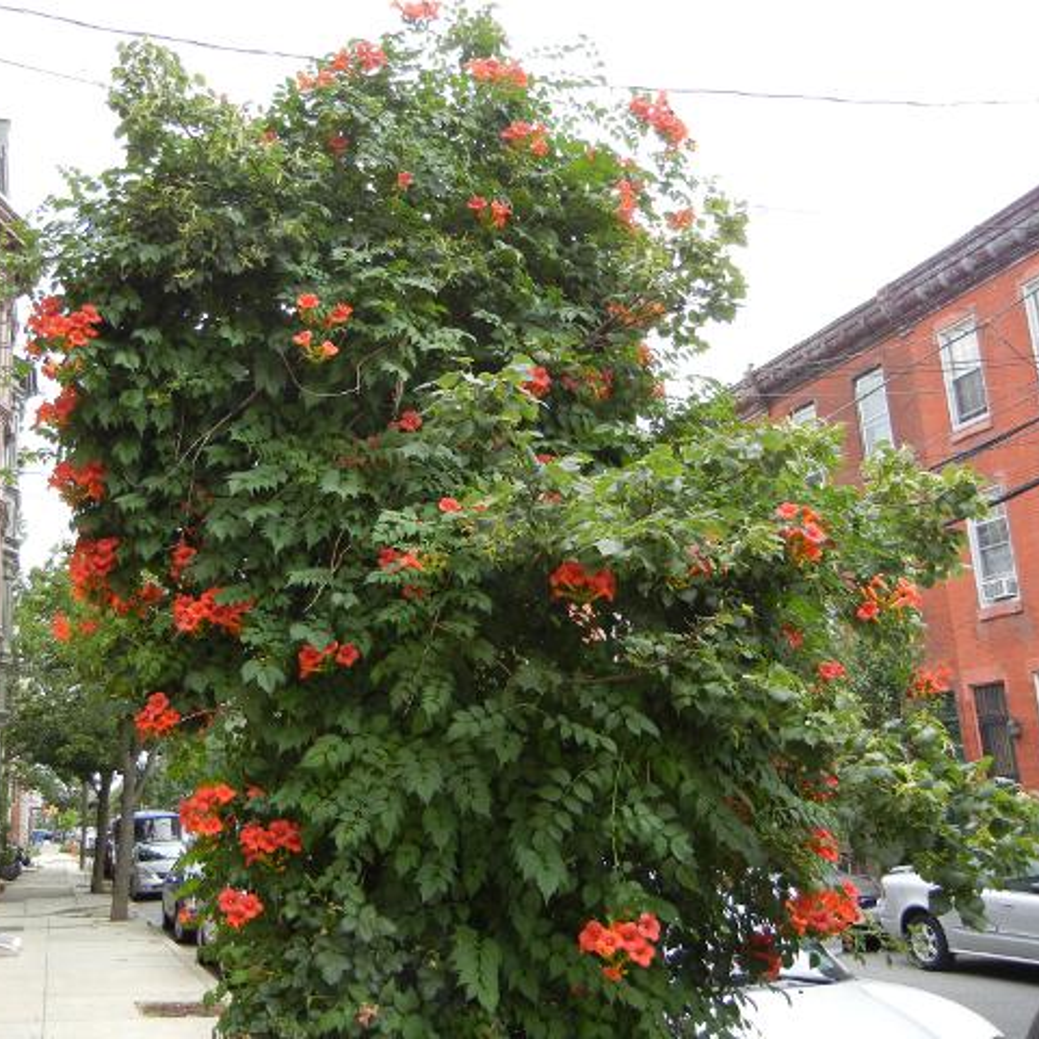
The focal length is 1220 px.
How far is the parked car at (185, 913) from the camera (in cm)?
469.1
